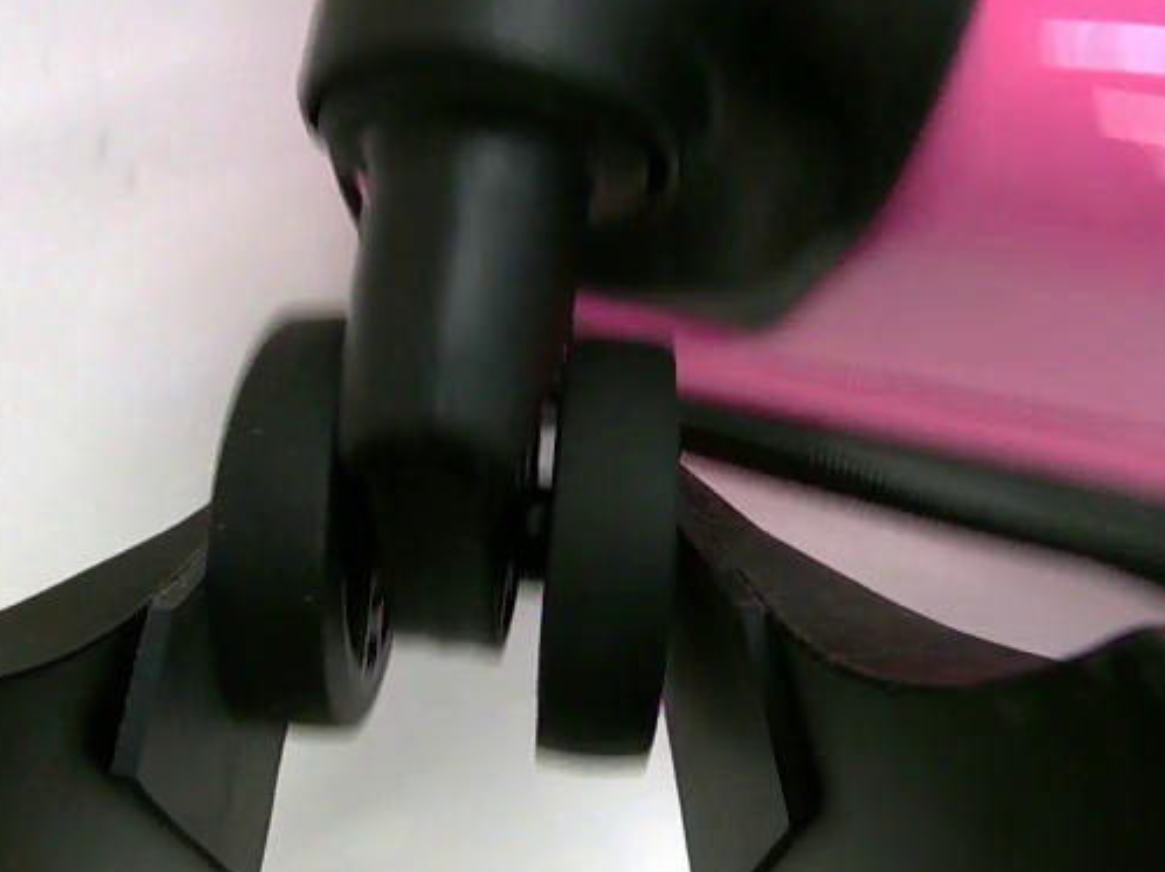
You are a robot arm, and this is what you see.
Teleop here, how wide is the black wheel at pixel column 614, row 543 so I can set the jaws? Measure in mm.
~13 mm.
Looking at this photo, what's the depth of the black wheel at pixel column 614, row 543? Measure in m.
~0.094 m.
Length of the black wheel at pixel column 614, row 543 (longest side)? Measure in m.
~0.045 m.
